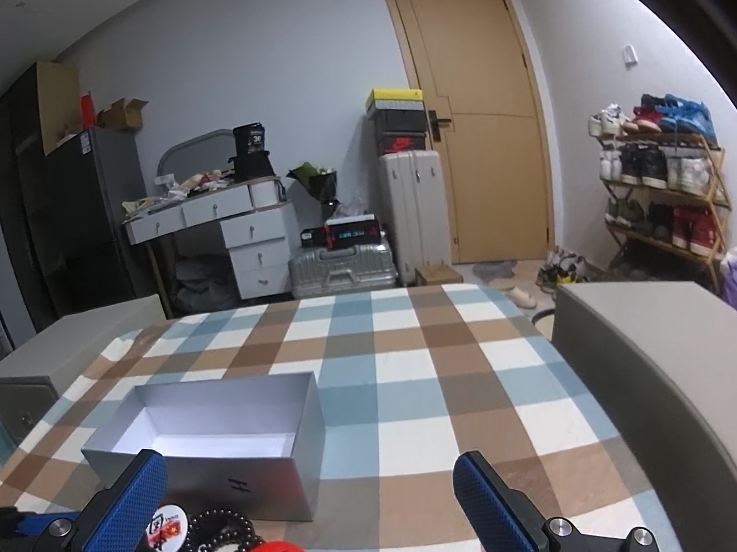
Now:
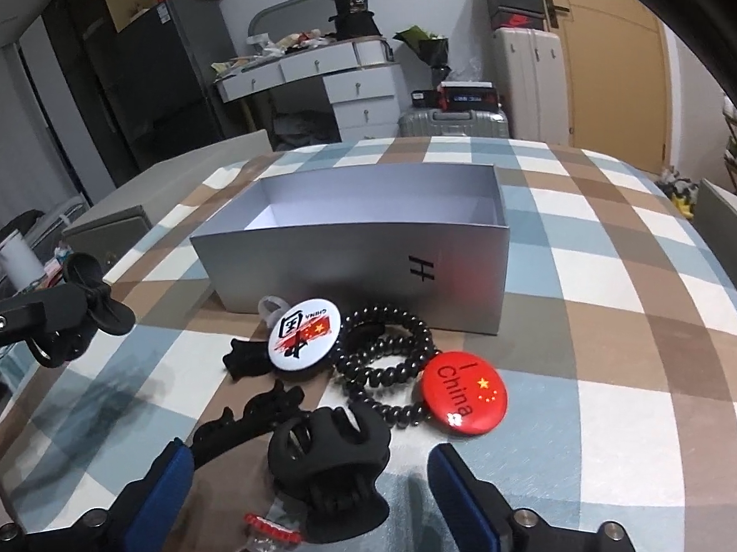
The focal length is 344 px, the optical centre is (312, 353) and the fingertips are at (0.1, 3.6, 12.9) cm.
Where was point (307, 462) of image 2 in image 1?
out of view
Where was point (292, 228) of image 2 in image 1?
[149, 453]
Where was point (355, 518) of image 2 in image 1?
out of view
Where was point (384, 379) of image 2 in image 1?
out of view
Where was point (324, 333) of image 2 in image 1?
[177, 534]
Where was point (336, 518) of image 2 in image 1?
out of view
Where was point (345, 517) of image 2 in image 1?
out of view
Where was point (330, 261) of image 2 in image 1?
[178, 479]
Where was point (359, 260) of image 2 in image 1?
[197, 479]
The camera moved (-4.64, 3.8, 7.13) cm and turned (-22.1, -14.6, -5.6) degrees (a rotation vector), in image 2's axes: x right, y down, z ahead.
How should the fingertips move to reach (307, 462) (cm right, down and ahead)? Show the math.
In image 1: out of view, so can't triangulate
Depth ≈ 11.3 cm
Right of the camera = (x - centre x) * depth / focal length = (307 - 312) * 11.3 / 344 = -0.2 cm
Down from the camera = (y - centre y) * depth / focal length = (462 - 353) * 11.3 / 344 = 3.6 cm
Offset = (right, down, depth) - fingertips = (-0.2, 3.6, 11.3) - (0.1, 3.6, 12.9) = (-0.3, 0.0, -1.6) cm
Between the fingers? yes
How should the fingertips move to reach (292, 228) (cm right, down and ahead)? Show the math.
In image 1: (149, 453)
Lens distortion: too large to triangulate
Depth ≈ 16.5 cm
Right of the camera ≈ -1.0 cm
Down from the camera ≈ -6.3 cm
Offset = (right, down, depth) - fingertips = (-1.0, -6.3, 16.5) - (0.1, 3.6, 12.9) = (-1.1, -9.9, 3.6) cm
Between the fingers? no
